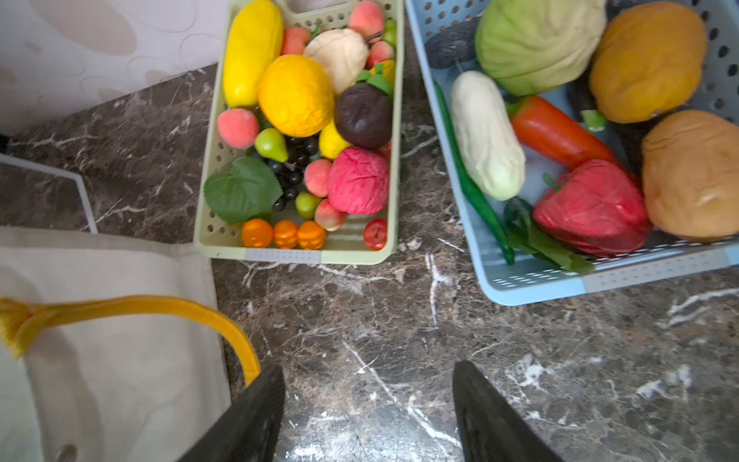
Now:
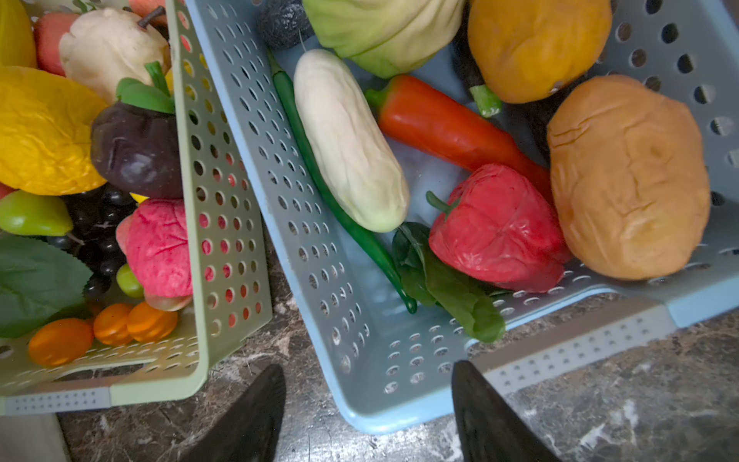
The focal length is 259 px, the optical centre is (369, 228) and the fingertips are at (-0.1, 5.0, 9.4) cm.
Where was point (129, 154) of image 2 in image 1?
[367, 112]
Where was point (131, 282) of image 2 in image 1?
[306, 204]
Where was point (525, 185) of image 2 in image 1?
[623, 175]
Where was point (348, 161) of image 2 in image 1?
[492, 143]
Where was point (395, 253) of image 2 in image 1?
[505, 217]
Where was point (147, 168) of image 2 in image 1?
[371, 124]
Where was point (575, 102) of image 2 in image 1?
[668, 123]
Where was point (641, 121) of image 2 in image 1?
[717, 135]
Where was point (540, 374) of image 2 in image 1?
[628, 280]
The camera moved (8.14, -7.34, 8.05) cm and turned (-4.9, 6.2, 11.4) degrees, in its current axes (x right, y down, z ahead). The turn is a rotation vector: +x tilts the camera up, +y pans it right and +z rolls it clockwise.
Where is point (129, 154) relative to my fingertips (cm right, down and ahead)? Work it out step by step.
Same point in image 1: (367, 112)
Lens distortion: small
Corrected for the turn = (367, 112) rotated by (4.9, -6.2, -11.4) degrees = (312, 89)
Shift in x = 312 − 129 = 183 px
Pixels from centre = 312 − 369 = -57 px
Depth = (focal length × move right − pixels from centre × move ahead) ÷ shift = (259 × 8.14 − (-57) × 8.05) ÷ 183 = (2108.26 − (-458.85)) ÷ 183 = 2567.11 ÷ 183 = 14.0 cm
Right of the camera ≈ -13.1 cm
Down from the camera ≈ -3.8 cm
Offset = (right, down, depth) − fingertips = (-13.1, -3.8, 14.0) − (-0.1, 5.0, 9.4) = (-13.0, -8.8, 4.6) cm
Would closing now pinch that exact spot? no
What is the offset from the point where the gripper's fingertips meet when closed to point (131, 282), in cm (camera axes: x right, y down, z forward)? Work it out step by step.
Same point in image 1: (306, 204)
Lens distortion: small
Corrected for the turn = (306, 204) rotated by (4.9, -6.2, -11.4) degrees = (269, 197)
Shift in x = 269 − 131 = 138 px
Pixels from centre = 269 − 369 = -100 px
Depth = (focal length × move right − pixels from centre × move ahead) ÷ shift = (259 × 8.14 − (-100) × 8.05) ÷ 138 = (2108.26 − (-805)) ÷ 138 = 2913.26 ÷ 138 = 21.1 cm
Right of the camera ≈ -19.5 cm
Down from the camera ≈ 4.1 cm
Offset = (right, down, depth) − fingertips = (-19.5, 4.1, 21.1) − (-0.1, 5.0, 9.4) = (-19.4, -0.9, 11.7) cm
Would closing now pinch that exact spot? no
